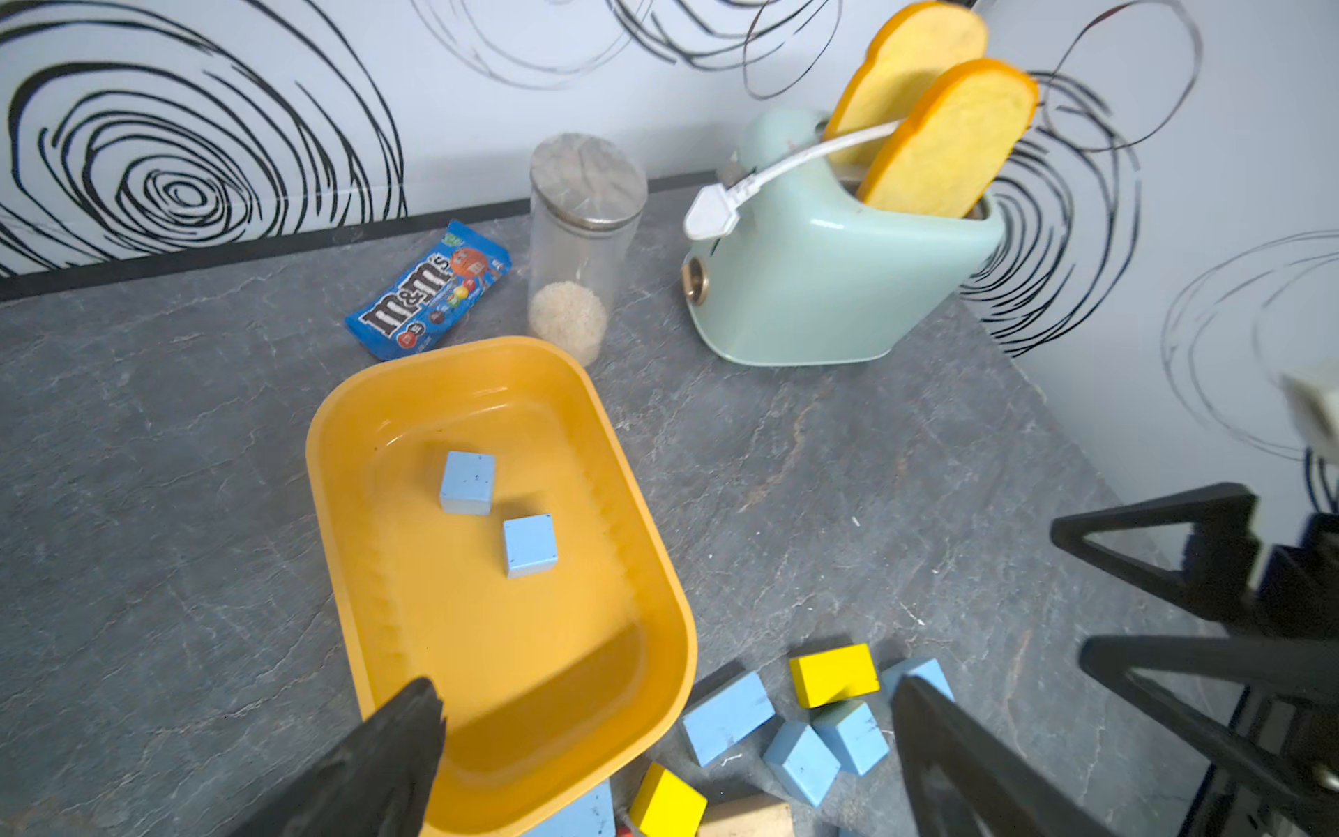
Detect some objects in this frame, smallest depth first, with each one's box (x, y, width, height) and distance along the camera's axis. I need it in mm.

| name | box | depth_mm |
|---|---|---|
| clear jar | [527, 133, 120, 232] | 265 |
| blue block | [764, 721, 76, 87] | 290 |
| yellow plastic tray | [307, 338, 390, 499] | 292 |
| blue block | [504, 514, 54, 64] | 294 |
| blue block | [439, 451, 56, 65] | 296 |
| blue block | [683, 672, 92, 95] | 301 |
| blue block | [812, 699, 78, 77] | 308 |
| toy bread slice | [824, 2, 164, 163] | 308 |
| toy bread slice | [857, 59, 181, 159] | 316 |
| yellow block | [789, 644, 91, 65] | 332 |
| light green toaster | [683, 109, 321, 257] | 337 |
| blue candy packet | [345, 220, 166, 141] | 372 |

